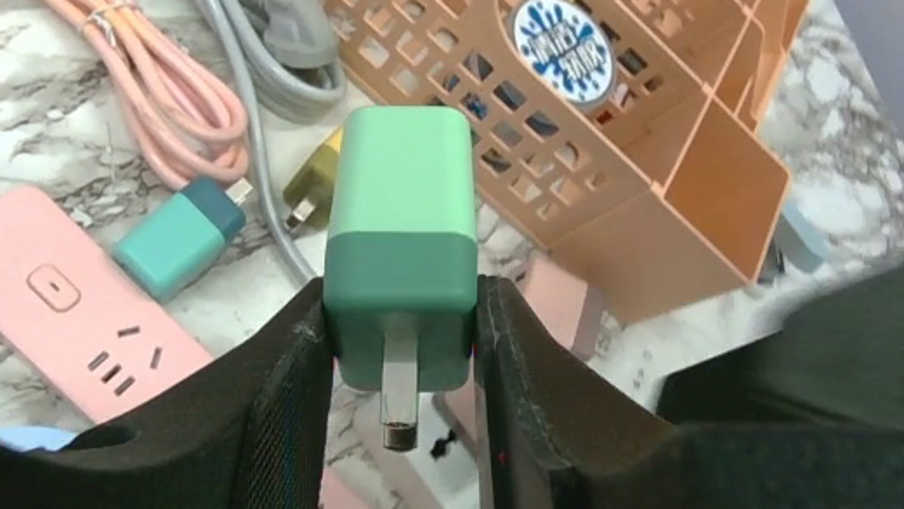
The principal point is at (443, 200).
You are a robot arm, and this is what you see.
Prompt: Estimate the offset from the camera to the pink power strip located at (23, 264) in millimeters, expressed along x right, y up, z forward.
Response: [-148, -23, 264]

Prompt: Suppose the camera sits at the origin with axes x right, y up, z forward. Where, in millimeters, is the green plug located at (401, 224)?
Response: [-7, -4, 132]

